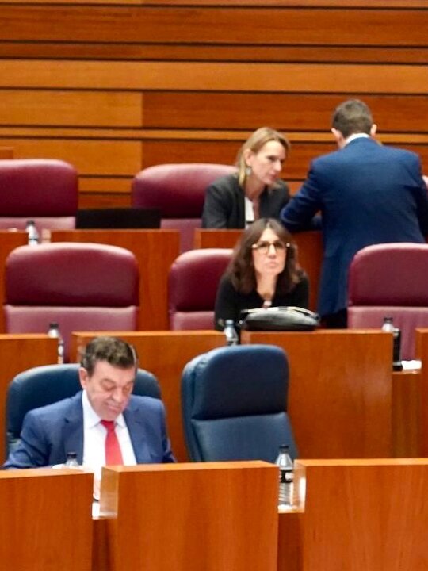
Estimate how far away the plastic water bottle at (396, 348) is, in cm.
950.0
